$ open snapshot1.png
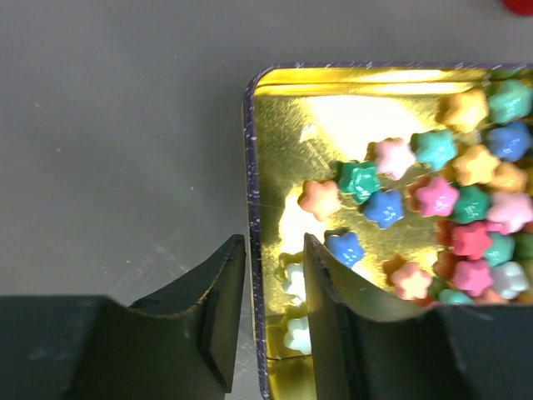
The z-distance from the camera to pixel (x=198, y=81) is 17.6 cm.
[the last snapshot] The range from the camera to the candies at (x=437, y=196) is 18.7 cm.
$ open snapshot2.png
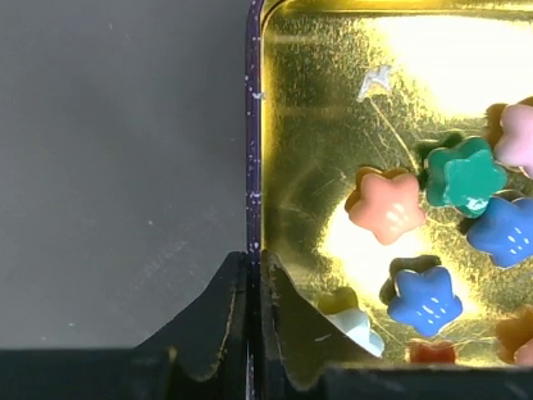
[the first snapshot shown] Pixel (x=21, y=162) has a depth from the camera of 17.3 cm.
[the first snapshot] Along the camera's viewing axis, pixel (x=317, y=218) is 18.5 cm out.
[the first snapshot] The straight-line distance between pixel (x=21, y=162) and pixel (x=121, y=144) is 5.4 cm.
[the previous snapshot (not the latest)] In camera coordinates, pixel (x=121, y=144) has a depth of 17.8 cm.
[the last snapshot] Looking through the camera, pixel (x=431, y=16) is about 15.6 cm away.
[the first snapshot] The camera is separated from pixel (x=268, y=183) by 18.5 cm.
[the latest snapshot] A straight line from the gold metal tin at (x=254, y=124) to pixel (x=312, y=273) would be 7.8 cm long.
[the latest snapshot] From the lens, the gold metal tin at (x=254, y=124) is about 12.1 cm away.
